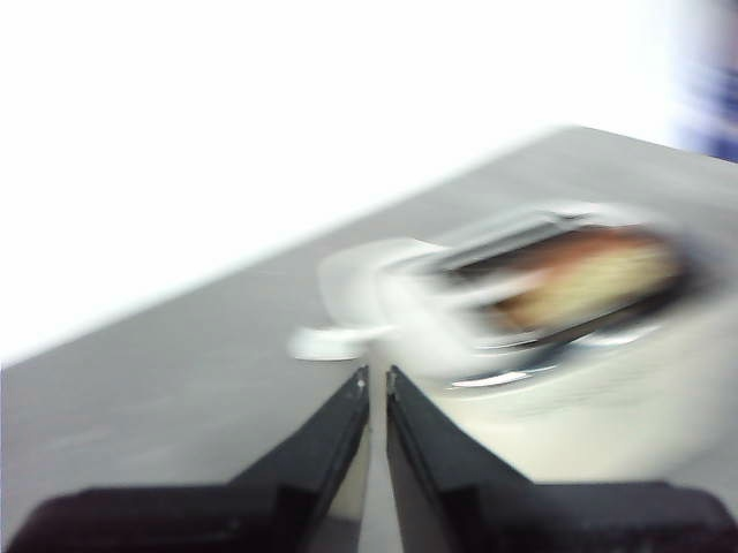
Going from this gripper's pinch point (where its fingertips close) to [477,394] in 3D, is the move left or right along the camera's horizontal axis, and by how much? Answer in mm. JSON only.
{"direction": "right", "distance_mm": 60}

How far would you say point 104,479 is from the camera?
1.652ft

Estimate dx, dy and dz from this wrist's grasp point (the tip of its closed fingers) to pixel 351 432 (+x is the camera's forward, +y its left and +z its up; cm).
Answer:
(-3.7, 0.5, -0.1)

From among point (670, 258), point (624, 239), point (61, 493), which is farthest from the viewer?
point (61, 493)

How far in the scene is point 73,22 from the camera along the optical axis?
1.881 feet

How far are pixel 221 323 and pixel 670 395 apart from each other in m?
0.52

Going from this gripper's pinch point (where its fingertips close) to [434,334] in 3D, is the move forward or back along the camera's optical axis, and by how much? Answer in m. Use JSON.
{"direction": "forward", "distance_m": 0.207}

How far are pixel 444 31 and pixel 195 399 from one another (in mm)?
654

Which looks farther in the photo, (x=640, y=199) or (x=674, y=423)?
(x=640, y=199)

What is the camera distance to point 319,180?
2.669 ft

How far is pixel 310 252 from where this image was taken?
80.7 centimetres

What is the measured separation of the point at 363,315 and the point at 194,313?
236 millimetres

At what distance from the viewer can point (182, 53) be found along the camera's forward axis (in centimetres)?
64.1

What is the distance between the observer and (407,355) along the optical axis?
14.81 inches

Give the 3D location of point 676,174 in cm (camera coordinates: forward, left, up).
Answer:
(86.0, -48.7, 16.8)

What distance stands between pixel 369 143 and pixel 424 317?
54.3cm

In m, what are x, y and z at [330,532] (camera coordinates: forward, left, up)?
(0.080, 0.007, -0.039)

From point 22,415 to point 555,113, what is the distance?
0.97m

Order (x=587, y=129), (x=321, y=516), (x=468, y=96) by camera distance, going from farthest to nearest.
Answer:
(x=587, y=129), (x=468, y=96), (x=321, y=516)

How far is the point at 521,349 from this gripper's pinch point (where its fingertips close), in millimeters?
202

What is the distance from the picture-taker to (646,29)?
3.283 feet

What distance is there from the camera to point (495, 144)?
98.6 centimetres

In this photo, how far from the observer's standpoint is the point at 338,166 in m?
0.82

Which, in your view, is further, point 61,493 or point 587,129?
point 587,129

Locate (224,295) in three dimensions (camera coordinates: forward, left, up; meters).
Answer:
(0.739, 0.216, -0.026)

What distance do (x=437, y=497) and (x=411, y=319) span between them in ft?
0.93

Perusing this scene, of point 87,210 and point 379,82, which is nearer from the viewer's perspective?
point 87,210
